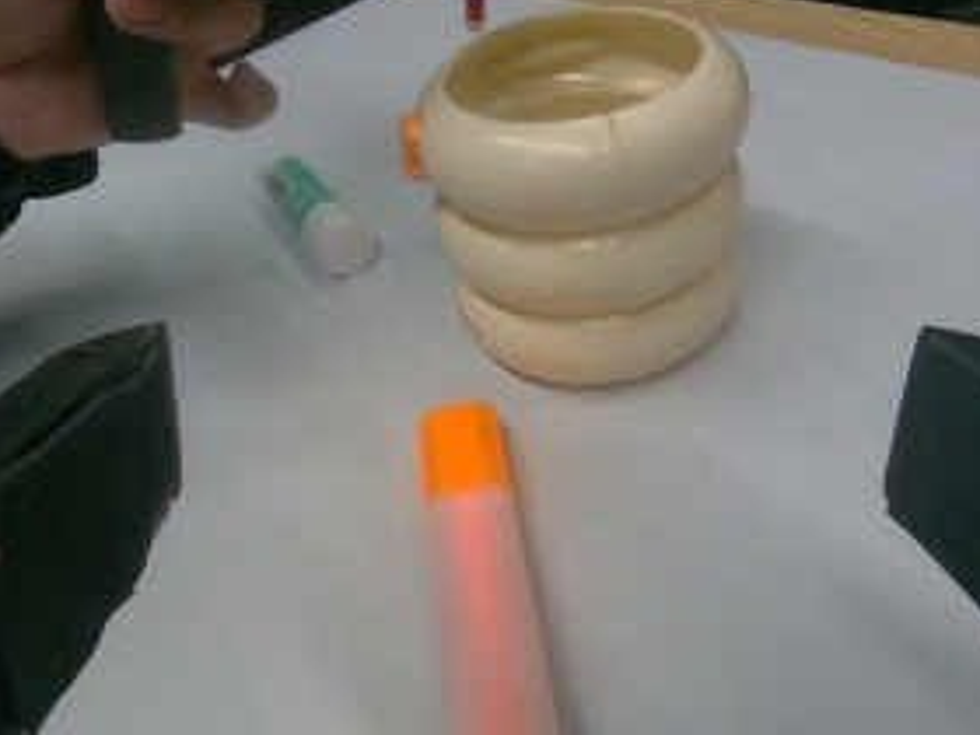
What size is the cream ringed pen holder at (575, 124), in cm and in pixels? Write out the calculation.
Real size ≈ 12.7 cm
Edge pixels: (575, 12), (575, 383)
Size in pixels = 383 − 12 = 371 px
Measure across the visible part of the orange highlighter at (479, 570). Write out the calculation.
Real size ≈ 2.6 cm
Edge pixels: (434, 575), (528, 566)
Size in pixels = √((528 − 434)² + (575 − 566)²) = 94 px
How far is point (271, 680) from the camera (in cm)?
20.7
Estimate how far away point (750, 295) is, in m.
0.28
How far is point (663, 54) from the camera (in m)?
0.25
